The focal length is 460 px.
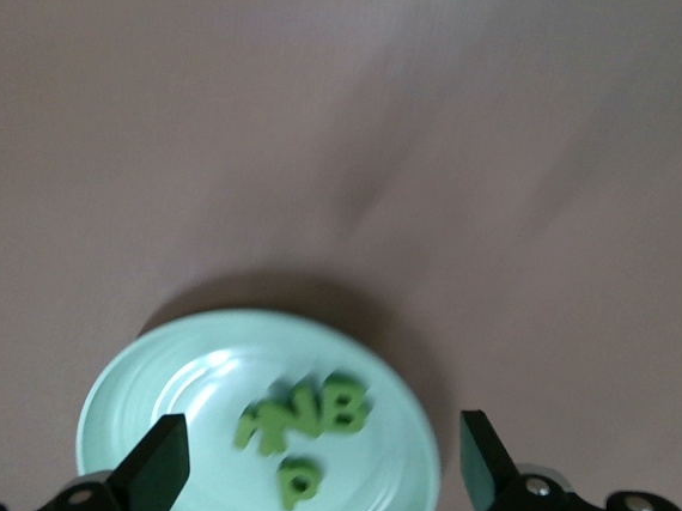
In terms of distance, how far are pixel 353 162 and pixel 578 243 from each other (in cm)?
12.4

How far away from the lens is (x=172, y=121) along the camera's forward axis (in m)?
0.232

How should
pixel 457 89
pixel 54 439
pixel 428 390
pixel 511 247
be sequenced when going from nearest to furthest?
pixel 457 89 < pixel 511 247 < pixel 428 390 < pixel 54 439

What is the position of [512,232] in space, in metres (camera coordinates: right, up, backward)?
(0.089, 0.012, -0.236)

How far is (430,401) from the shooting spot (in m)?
0.270

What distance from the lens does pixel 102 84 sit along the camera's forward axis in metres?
0.228

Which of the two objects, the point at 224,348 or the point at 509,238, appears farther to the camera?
the point at 224,348

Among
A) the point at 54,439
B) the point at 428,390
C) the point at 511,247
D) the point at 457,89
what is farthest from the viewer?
the point at 54,439

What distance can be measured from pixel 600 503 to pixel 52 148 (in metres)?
0.375

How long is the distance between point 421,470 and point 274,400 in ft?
0.299

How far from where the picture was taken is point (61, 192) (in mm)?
247

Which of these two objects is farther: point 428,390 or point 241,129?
point 428,390

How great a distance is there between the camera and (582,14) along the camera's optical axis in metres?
0.204

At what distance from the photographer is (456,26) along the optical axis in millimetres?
209

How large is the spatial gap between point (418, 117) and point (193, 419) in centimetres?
21.1

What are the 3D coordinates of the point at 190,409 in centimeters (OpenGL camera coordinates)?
(-8.7, -8.9, -27.1)

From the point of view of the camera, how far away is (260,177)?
23.7cm

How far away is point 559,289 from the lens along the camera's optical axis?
0.800 ft

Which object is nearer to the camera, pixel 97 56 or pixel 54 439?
pixel 97 56

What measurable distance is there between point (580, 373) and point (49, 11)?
33.1cm

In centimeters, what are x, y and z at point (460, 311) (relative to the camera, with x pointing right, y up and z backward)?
(6.5, -3.1, -25.2)

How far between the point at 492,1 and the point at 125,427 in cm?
29.8

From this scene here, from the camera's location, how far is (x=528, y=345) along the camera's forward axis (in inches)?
10.03
